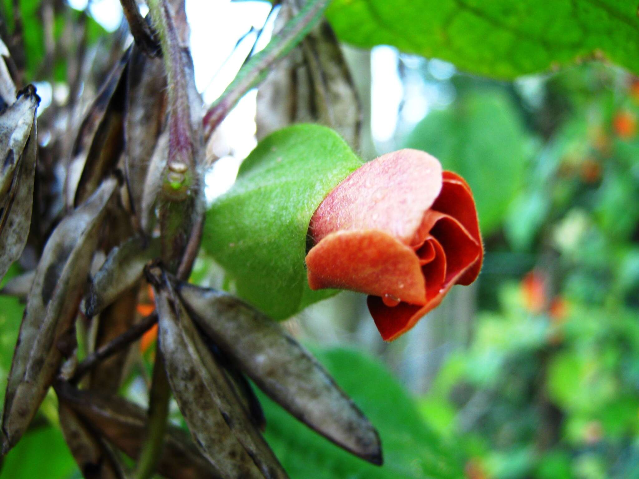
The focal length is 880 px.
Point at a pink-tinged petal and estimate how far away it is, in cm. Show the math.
Position in the image: (381, 196)
Edge pixels: (309, 230), (440, 171)
Size in the image = √((440 - 309)² + (230 - 171)²) = 144 px
Real size ≈ 1.3 cm
Depth = focal length × real size / size in the image = 880 × 1.3 / 144 = 7.9 cm
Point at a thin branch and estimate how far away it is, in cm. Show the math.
Position in the image: (113, 347)
Edge pixels: (69, 379), (157, 315)
Size in the image = √((157 - 69)² + (379 - 315)²) = 109 px
Real size ≈ 1.2 cm
Depth = focal length × real size / size in the image = 880 × 1.2 / 109 = 9.7 cm
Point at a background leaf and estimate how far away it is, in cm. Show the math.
Position in the image: (478, 149)
Edge pixels: (456, 104), (504, 213)
Size in the image = √((504 - 456)² + (213 - 104)²) = 119 px
Real size ≈ 4.5 cm
Depth = focal length × real size / size in the image = 880 × 4.5 / 119 = 33.3 cm
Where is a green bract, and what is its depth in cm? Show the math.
Position in the image: (276, 216)
Edge pixels: (248, 301), (309, 124)
Size in the image = √((309 - 248)² + (301 - 124)²) = 187 px
Real size ≈ 2.1 cm
Depth = focal length × real size / size in the image = 880 × 2.1 / 187 = 9.9 cm
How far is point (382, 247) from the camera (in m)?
0.078
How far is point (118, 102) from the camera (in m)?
0.101
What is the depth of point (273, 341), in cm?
9.4
